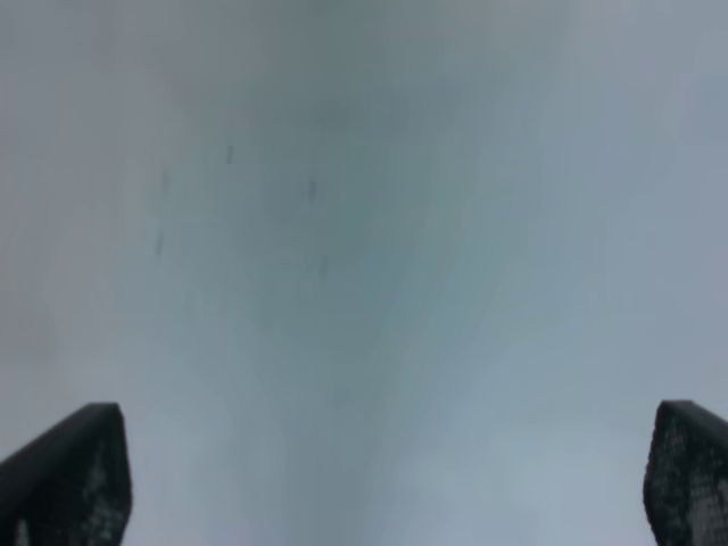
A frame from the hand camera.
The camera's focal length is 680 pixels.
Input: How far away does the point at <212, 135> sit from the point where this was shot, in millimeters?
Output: 319mm
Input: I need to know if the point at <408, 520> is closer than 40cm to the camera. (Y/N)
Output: Y
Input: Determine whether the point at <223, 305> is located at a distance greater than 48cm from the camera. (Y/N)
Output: N
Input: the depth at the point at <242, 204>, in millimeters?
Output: 323mm
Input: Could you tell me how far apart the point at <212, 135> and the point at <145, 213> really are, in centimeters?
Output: 4.9cm
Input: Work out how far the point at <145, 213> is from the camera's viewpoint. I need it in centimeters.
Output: 32.5cm
